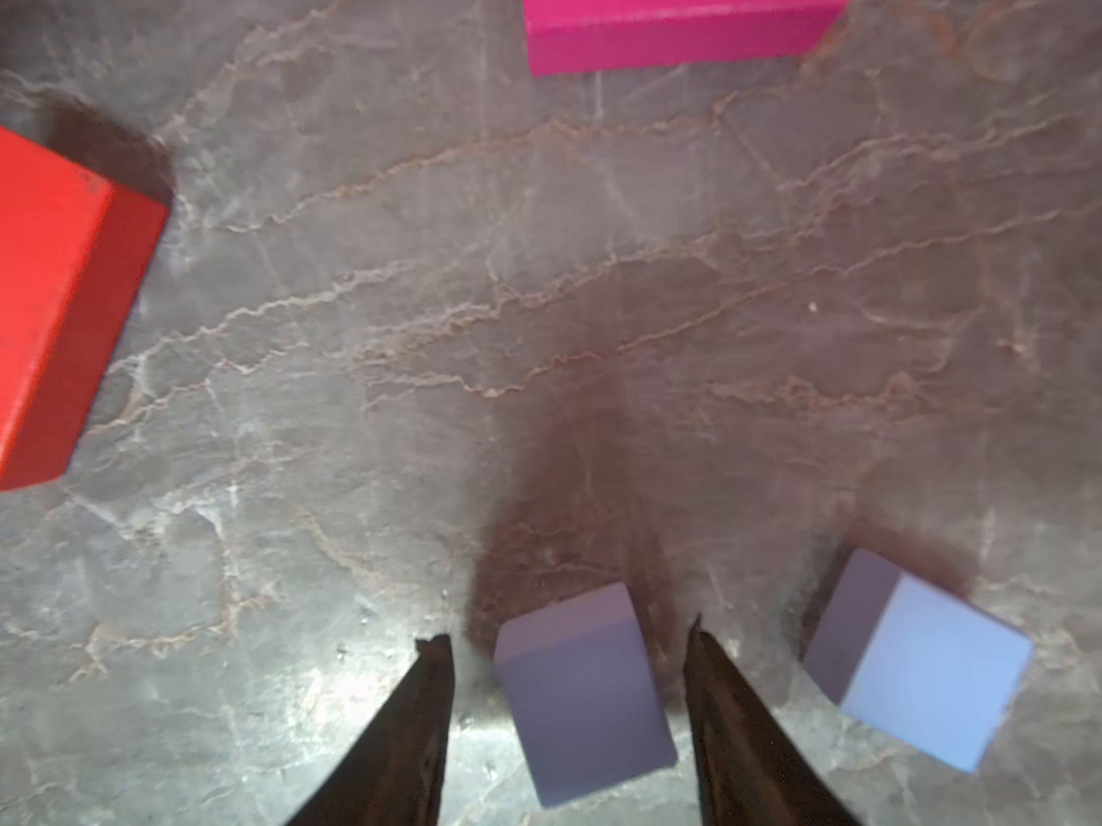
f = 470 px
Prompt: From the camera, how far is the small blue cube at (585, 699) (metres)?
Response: approx. 0.09 metres

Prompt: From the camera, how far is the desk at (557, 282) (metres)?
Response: approx. 0.10 metres

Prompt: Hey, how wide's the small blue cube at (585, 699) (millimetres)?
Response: approx. 28 millimetres

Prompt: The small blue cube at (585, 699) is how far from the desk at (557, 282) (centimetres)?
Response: approx. 8 centimetres

